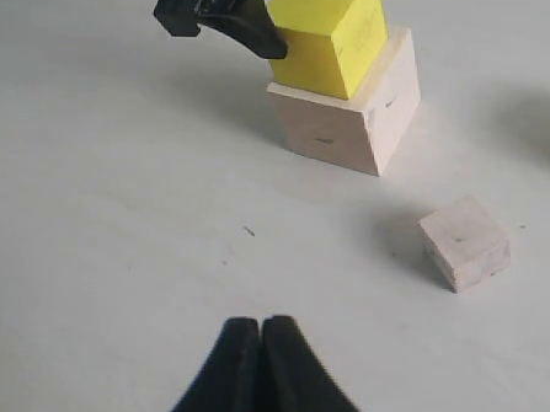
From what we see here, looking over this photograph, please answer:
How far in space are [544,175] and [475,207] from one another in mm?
76

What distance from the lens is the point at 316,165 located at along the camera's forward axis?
0.50 metres

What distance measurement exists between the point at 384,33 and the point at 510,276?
185mm

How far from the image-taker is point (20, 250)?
555 mm

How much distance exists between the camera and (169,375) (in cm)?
44.4

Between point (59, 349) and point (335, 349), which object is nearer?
point (335, 349)

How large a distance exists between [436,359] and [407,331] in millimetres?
25

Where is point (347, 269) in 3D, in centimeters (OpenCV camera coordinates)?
(5.3, 4.6, 44.4)

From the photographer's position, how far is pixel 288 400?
86mm

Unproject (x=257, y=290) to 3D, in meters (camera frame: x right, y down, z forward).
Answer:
(-0.013, 0.064, 0.458)

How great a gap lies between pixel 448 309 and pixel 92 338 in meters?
0.27

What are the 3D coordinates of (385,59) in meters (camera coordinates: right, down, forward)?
(0.077, -0.102, 0.426)

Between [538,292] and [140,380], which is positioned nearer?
[538,292]

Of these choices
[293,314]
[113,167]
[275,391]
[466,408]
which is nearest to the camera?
[275,391]

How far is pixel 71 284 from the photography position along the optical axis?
0.52 m

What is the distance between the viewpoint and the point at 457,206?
1.308ft

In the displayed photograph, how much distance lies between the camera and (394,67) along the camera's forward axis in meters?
0.43

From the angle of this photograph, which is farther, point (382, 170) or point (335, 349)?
point (382, 170)

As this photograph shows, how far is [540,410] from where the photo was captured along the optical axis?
0.36 m

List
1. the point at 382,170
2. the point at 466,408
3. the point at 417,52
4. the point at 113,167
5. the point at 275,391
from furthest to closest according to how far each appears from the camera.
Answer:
the point at 113,167 → the point at 417,52 → the point at 382,170 → the point at 466,408 → the point at 275,391

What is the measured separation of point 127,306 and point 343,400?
423 millimetres

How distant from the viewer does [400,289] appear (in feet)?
1.39

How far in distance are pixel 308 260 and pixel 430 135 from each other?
0.14m
